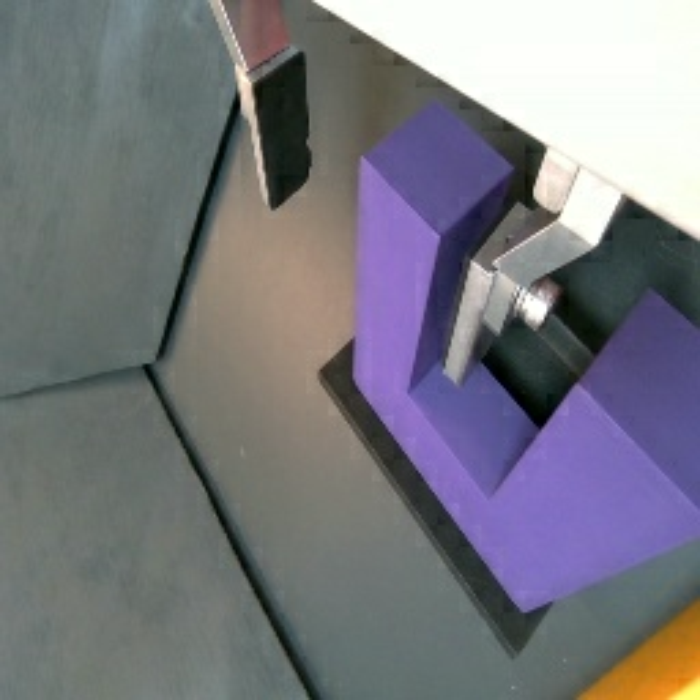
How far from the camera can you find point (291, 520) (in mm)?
276

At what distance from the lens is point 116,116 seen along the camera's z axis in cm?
27.2

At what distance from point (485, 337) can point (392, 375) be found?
0.043 m

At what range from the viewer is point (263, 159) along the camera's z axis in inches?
5.94

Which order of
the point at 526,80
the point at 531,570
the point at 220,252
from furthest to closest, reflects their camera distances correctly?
the point at 220,252
the point at 531,570
the point at 526,80

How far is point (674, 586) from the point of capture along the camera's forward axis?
0.519ft

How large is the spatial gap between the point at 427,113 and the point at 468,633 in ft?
0.595

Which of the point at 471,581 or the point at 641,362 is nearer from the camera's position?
the point at 641,362

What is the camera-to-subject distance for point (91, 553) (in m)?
0.308

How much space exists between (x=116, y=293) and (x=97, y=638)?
18.2 cm

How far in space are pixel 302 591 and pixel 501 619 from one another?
148 millimetres

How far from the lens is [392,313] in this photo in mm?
142

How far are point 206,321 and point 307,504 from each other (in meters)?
0.127

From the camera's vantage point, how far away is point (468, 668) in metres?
0.209

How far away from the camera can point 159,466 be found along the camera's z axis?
329mm

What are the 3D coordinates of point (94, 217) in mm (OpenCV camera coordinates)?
(-175, -70, 298)

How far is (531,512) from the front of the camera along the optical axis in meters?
0.126

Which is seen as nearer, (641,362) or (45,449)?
(641,362)

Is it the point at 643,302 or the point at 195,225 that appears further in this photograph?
the point at 195,225

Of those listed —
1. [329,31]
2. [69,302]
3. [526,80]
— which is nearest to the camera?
[526,80]

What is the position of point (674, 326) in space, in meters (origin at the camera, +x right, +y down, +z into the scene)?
(0.075, -0.004, 0.095)

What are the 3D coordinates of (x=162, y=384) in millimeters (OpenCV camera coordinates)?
(-150, 22, 356)
